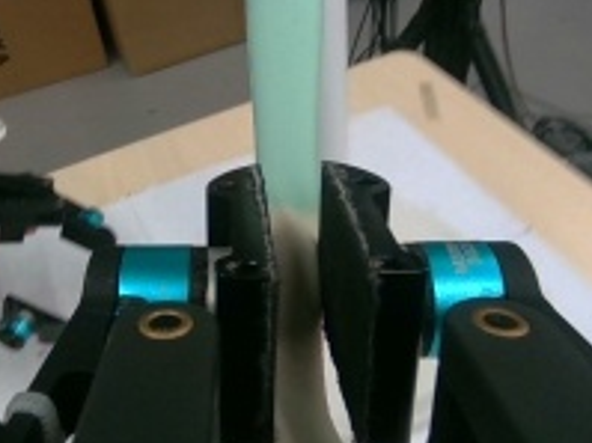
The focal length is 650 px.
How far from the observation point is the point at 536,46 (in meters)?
1.843

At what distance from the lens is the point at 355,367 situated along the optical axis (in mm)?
88

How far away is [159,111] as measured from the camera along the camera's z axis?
1.703m

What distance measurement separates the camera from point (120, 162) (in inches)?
23.96

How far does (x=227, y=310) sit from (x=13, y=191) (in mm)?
377

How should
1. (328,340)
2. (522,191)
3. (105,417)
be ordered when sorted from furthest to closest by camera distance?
(522,191)
(328,340)
(105,417)

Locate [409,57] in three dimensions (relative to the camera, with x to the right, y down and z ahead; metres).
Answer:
(0.119, -0.175, 0.702)

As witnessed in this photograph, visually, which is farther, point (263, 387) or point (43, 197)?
point (43, 197)

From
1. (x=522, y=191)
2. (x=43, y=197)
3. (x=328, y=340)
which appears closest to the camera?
(x=328, y=340)

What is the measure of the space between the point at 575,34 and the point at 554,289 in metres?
1.634

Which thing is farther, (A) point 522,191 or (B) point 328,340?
(A) point 522,191

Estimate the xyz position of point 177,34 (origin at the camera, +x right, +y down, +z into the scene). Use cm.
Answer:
(-34.2, -53.7, 180.5)

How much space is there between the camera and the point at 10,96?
1.806 metres

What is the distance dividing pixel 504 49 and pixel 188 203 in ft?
4.974

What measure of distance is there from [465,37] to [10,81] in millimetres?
1240

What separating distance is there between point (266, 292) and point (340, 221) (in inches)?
0.89

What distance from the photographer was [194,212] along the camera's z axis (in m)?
0.537

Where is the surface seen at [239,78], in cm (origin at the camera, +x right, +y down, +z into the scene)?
(-16.1, -40.1, 179.3)

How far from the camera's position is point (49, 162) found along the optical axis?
158.2 cm

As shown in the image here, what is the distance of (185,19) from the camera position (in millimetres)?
1792

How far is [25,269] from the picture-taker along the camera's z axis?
50.3 centimetres

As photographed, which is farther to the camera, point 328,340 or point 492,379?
point 328,340

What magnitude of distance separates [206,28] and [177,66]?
0.141m
